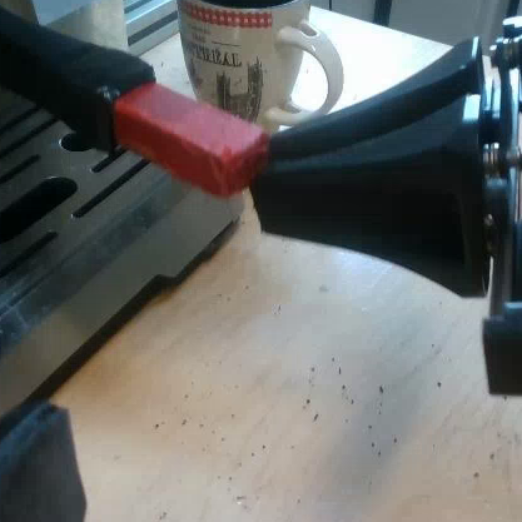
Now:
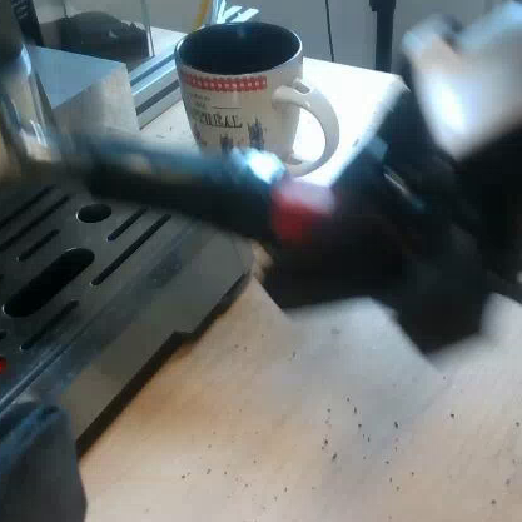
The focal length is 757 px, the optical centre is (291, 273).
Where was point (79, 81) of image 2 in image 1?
[70, 2]
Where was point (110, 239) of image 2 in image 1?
[95, 171]
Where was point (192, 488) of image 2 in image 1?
[165, 438]
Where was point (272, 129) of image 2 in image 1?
[272, 72]
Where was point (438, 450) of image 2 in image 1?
[423, 417]
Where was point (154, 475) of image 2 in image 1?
[126, 421]
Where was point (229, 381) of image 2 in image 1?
[210, 330]
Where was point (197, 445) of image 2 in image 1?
[173, 393]
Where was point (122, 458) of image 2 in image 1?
[93, 402]
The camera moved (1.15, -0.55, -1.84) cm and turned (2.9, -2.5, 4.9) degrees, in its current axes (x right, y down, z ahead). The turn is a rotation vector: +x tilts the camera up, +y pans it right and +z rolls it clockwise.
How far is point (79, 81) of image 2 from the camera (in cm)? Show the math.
In image 1: (70, 2)
Lens distortion: small
Without the rotation = (70, 2) rotated by (-2.9, 2.5, -4.9) degrees = (89, 65)
Parallax in y = 65 − 81 = -16 px
Pixels from centre = 65 − 273 = -208 px
Depth = (focal length × move down − pixels from centre × move ahead) / parallax = (757 × (-0.55) − (-208) × (-1.84)) / (-16) = (-416.35 − 382.72) / (-16) = -799.07 / (-16) = 49.9 cm
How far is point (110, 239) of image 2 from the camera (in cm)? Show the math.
In image 1: (95, 171)
Lens distortion: small
Without the rotation = (95, 171) rotated by (-2.9, 2.5, -4.9) degrees = (124, 226)
Parallax in x = 124 − 110 = 14 px
Pixels from centre = 124 − 291 = -167 px
Depth = (focal length × move right − pixels from centre × move ahead) / parallax = (757 × 1.15 − (-167) × (-1.84)) / 14 = (870.55 − 307.28) / 14 = 563.27 / 14 = 40.2 cm
